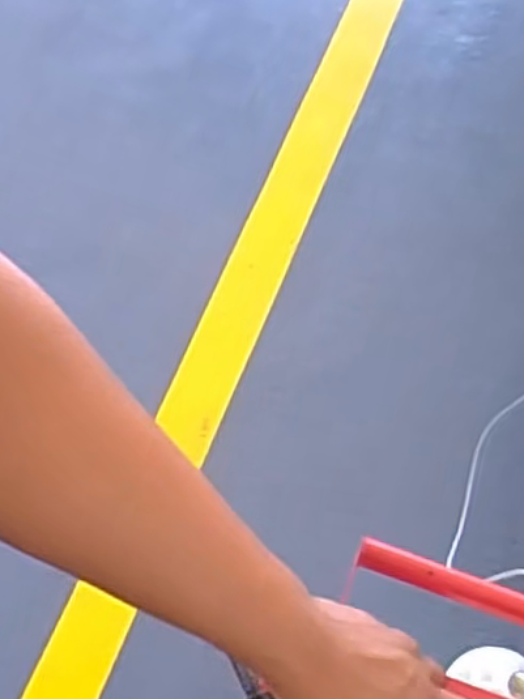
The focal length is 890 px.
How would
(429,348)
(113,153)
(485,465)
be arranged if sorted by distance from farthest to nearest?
(113,153) → (429,348) → (485,465)

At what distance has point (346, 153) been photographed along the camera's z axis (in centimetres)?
180.1

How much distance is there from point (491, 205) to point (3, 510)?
1.482m

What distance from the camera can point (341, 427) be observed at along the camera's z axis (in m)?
1.477

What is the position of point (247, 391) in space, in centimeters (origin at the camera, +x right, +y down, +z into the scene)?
(-2.4, 7.4, 157.0)

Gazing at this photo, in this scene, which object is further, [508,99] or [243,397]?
[508,99]

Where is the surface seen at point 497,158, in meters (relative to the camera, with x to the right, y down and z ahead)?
(0.457, -0.367, 1.757)

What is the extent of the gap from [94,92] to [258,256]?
0.504 meters

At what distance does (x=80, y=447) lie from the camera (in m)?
0.353

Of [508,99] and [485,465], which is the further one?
[508,99]

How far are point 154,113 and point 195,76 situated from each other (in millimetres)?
106

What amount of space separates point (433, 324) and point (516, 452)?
303 millimetres

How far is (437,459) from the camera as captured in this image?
1.396 meters

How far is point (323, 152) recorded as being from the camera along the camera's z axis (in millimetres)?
1776

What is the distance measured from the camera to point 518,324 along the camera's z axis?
1539 mm

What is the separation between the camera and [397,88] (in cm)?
181.1

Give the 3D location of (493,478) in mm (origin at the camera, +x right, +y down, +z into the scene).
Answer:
(368, 205, 1385)

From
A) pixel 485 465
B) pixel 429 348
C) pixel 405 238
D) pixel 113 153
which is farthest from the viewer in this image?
pixel 113 153

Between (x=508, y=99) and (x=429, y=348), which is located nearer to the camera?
(x=429, y=348)

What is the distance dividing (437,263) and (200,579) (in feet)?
4.368

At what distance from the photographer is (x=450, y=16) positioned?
6.191 feet

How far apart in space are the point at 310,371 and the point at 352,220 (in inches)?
13.23

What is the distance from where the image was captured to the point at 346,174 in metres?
1.775
